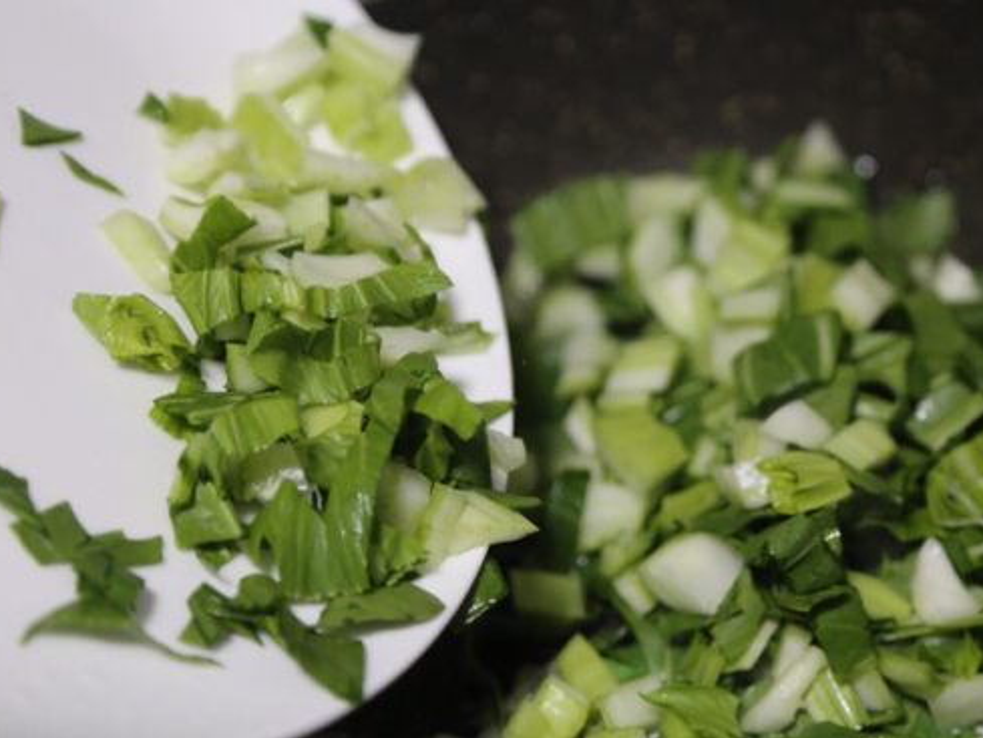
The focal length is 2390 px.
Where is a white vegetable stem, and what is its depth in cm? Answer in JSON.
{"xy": [692, 572], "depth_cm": 48.6}
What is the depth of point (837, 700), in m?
0.472
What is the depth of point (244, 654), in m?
0.410
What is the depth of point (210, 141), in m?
0.464
